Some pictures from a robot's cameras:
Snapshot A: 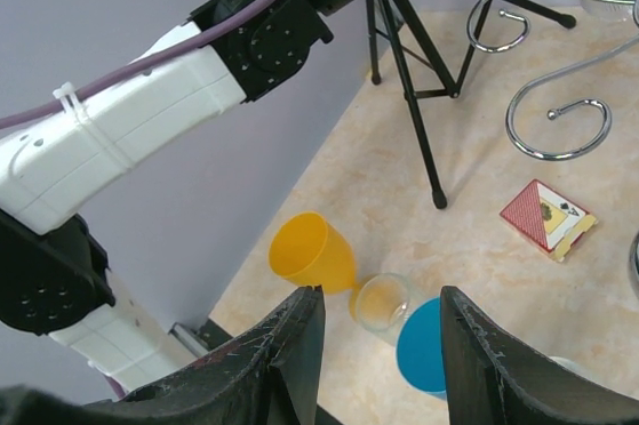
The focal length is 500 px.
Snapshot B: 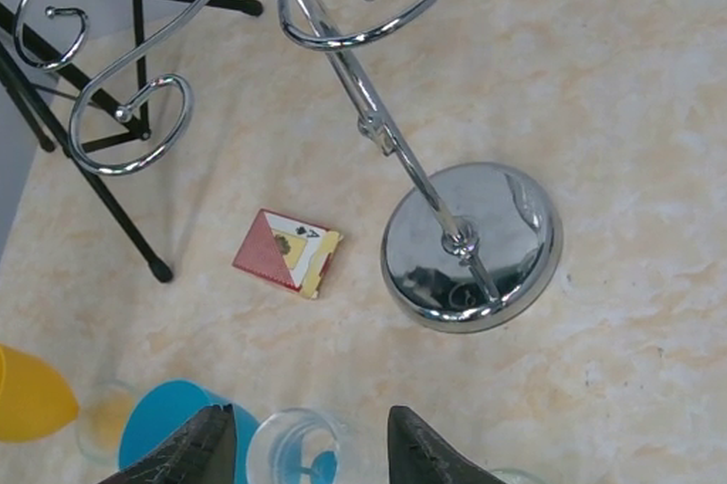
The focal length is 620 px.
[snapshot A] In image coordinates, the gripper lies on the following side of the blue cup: left.
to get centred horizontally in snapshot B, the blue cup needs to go right.
